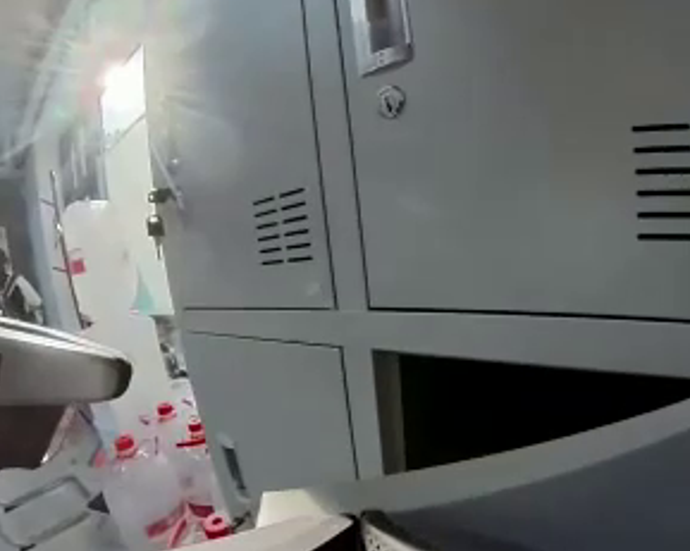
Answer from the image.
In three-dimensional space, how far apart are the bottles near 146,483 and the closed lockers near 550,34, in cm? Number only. 135.1
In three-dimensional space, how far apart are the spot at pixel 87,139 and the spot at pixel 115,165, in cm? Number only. 65.3
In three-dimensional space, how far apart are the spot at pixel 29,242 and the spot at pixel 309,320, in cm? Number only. 390.9
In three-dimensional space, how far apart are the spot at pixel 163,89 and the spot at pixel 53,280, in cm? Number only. 354.4
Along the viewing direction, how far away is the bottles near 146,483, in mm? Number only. 962
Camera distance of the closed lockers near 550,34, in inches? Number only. 6.7
